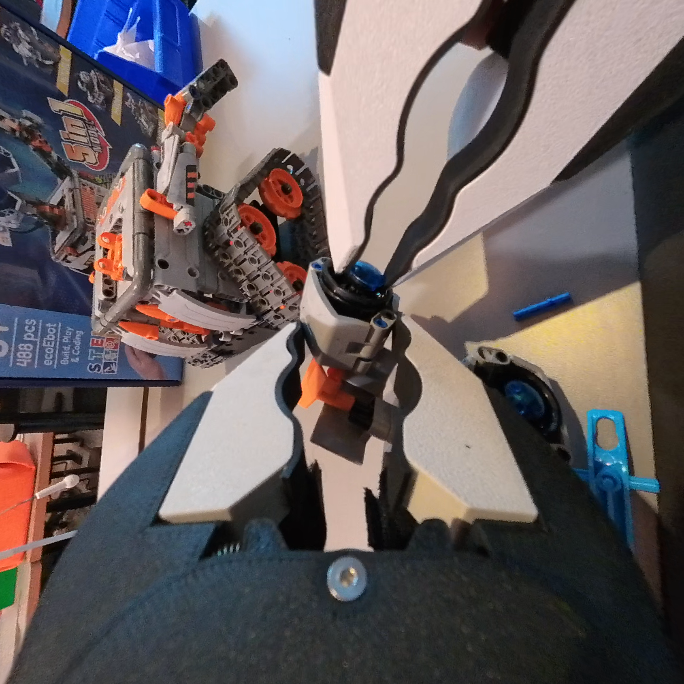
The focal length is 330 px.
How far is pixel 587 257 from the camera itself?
0.467 feet

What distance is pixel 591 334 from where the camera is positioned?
13.8 cm

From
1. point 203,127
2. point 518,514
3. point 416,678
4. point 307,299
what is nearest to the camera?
point 416,678

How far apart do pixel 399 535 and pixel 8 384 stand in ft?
1.079

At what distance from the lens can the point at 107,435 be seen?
534 mm

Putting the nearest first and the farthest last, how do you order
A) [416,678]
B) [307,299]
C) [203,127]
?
[416,678] → [307,299] → [203,127]

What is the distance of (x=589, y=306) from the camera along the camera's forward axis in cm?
13.9

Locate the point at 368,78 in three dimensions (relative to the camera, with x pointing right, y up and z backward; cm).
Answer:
(0.6, 5.8, -7.4)

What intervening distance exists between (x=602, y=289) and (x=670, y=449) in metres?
0.066

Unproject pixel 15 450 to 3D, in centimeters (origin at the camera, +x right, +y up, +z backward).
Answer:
(-131.1, -44.2, -133.9)

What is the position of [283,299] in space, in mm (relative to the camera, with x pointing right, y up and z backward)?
(-37, 27, -213)

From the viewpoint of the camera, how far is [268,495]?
6.7 centimetres

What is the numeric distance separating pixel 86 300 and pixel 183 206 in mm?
208

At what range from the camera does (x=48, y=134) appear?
306mm

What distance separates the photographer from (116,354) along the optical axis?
0.334 meters

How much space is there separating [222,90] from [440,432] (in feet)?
0.853

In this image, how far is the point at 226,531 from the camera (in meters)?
0.062

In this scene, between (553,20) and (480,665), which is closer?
(480,665)

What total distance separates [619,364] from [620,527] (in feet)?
0.204

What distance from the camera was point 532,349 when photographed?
15.2 cm

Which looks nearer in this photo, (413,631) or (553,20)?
(413,631)

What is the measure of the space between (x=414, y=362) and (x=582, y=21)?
82 millimetres

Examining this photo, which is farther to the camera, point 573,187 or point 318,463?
point 318,463
